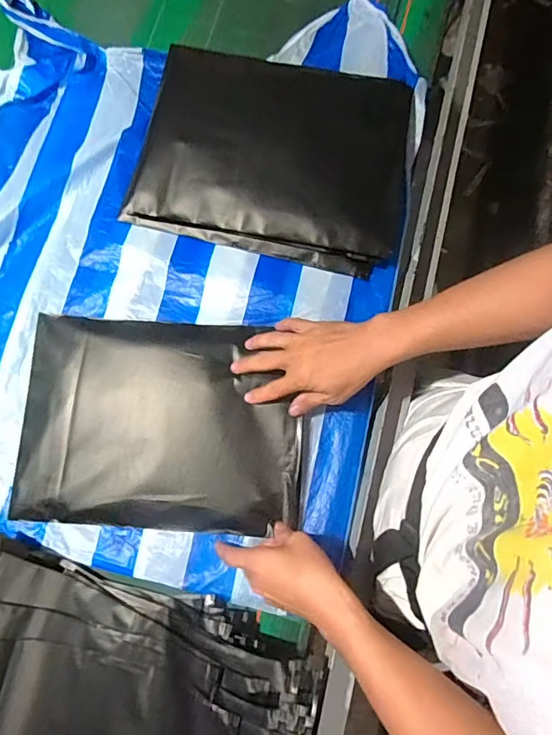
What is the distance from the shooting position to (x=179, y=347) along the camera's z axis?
1.941 feet

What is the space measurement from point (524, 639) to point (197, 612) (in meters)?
0.36

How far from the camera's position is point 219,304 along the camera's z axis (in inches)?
24.24

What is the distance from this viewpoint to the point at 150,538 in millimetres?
560

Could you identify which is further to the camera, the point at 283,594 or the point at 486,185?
the point at 486,185

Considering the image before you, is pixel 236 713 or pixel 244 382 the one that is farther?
pixel 244 382

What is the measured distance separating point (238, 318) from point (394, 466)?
10.32 inches

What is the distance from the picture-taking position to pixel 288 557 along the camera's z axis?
47.5cm

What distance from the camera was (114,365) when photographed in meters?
0.59

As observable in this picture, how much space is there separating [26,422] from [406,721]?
1.688 ft

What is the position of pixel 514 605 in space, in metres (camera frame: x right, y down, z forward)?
(0.138, 0.138, 0.276)

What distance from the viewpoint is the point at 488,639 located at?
28.6 centimetres

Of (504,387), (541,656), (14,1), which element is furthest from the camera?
(14,1)

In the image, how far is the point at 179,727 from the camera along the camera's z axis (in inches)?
19.08

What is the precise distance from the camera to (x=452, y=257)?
1.53m

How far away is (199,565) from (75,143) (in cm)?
57.6

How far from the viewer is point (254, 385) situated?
576 millimetres

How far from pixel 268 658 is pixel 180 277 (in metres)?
0.45

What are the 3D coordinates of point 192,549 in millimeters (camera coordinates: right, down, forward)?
(-97, 213, 557)

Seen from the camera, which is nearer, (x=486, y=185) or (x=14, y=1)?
(x=14, y=1)

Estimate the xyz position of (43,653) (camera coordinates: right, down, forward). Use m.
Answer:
(-0.247, 0.305, 0.508)

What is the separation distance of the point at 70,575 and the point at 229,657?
20.2cm

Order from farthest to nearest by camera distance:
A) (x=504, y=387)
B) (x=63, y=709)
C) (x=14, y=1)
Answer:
1. (x=14, y=1)
2. (x=63, y=709)
3. (x=504, y=387)
